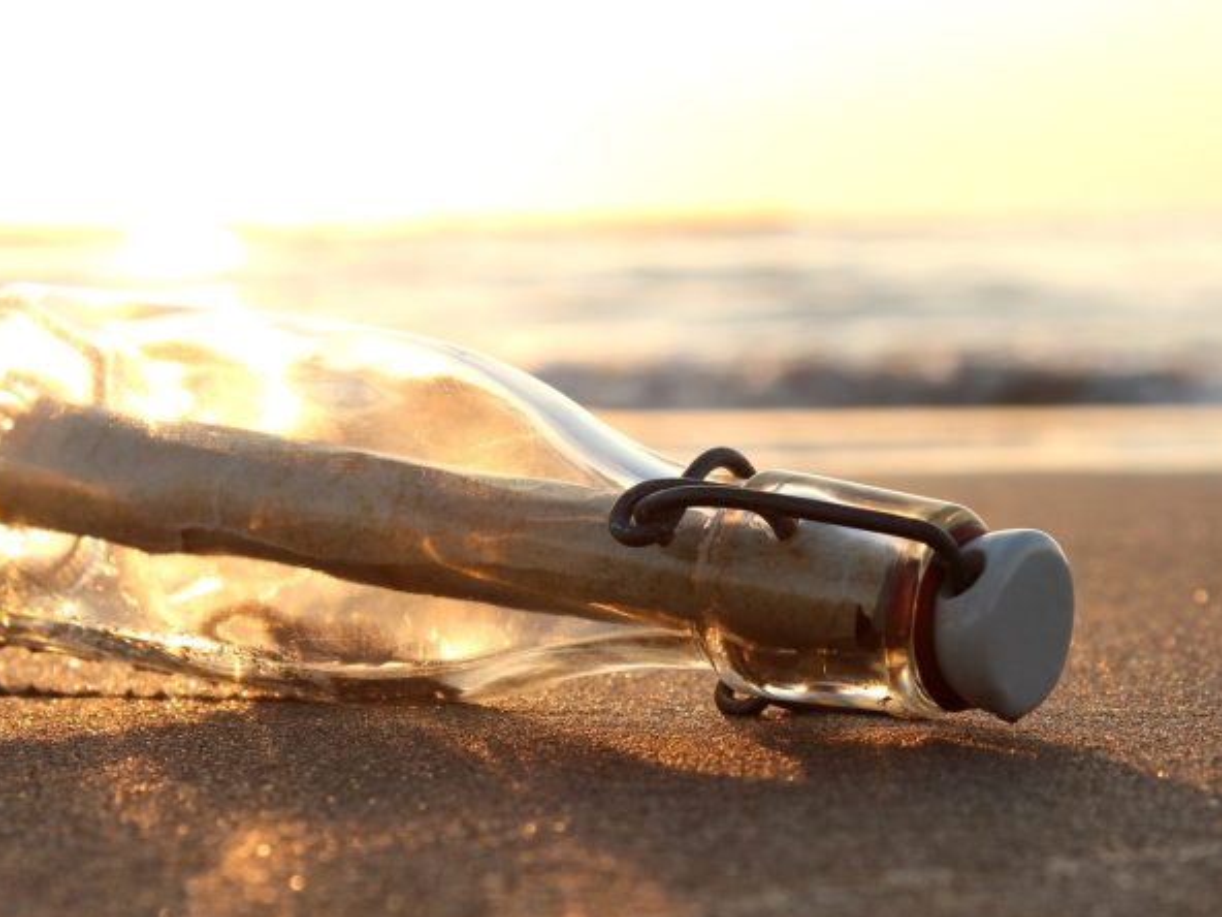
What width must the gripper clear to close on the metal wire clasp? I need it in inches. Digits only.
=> 1.4
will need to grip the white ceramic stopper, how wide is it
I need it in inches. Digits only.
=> 1.0
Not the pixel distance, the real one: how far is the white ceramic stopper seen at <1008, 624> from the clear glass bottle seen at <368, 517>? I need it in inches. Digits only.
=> 3.8
